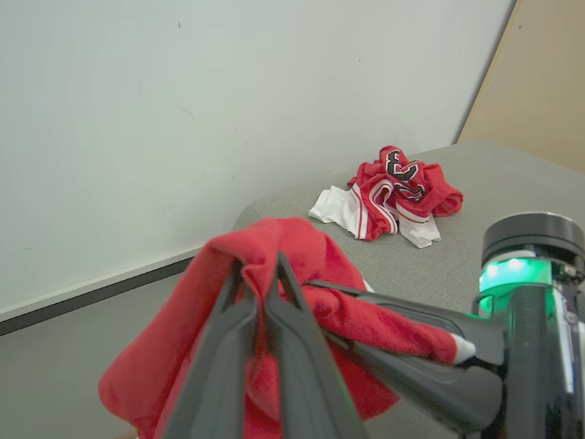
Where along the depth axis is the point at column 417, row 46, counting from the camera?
114.7 centimetres
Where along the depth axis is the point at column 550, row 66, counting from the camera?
134.3 centimetres
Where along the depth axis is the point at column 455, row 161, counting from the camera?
88.5 centimetres
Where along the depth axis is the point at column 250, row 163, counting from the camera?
90.5 centimetres
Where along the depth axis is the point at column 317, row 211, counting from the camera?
58.7 centimetres
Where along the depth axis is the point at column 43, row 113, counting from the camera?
52.4 centimetres
